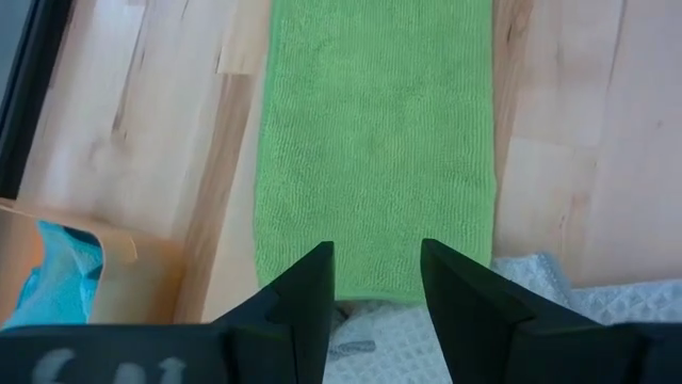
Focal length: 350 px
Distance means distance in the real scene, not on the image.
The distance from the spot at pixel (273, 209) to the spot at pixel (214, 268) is 2.5 in.
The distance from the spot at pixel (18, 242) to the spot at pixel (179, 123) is 7.3 in.
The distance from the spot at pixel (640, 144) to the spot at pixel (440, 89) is 4.2 in.
